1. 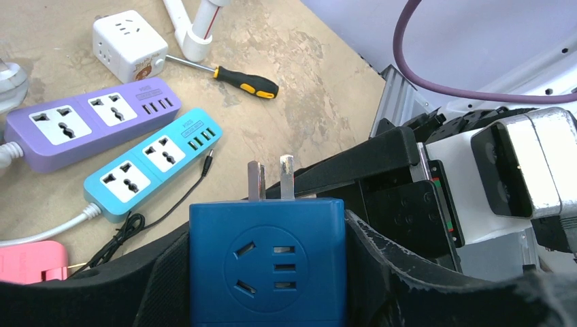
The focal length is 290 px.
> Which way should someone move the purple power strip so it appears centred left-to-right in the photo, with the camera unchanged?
right
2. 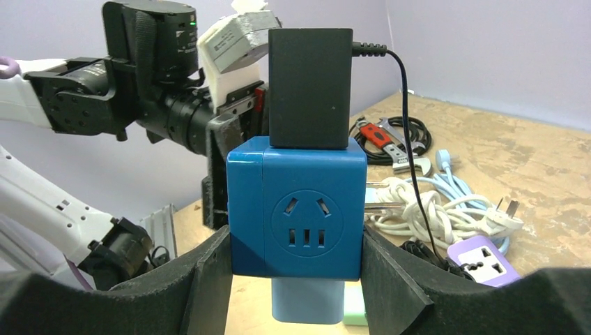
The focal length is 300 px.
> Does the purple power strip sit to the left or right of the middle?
right
